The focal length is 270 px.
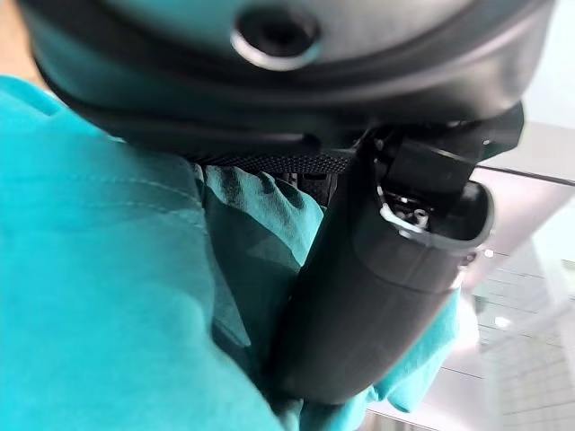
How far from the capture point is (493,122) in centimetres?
6.0

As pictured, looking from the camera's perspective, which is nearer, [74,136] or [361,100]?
[361,100]

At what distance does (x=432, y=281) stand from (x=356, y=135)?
0.125 feet

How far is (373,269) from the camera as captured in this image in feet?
0.218

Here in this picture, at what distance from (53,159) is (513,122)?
0.108 meters

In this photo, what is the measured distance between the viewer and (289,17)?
0.041 m

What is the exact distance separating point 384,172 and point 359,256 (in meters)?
0.020

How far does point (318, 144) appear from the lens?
67mm

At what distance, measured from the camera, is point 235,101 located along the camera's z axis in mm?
52

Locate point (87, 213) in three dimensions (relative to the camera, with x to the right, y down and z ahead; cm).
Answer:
(-5.0, -0.3, 6.8)

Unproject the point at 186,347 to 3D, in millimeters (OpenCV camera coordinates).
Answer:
(-25, 26, 62)

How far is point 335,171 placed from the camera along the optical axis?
0.088 m

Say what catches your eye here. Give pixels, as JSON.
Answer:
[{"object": "teal cloth", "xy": [108, 297]}]

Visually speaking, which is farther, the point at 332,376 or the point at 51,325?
the point at 332,376

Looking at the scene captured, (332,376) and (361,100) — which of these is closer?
(361,100)

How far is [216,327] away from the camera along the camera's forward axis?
7.4cm

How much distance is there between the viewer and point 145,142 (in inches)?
2.62
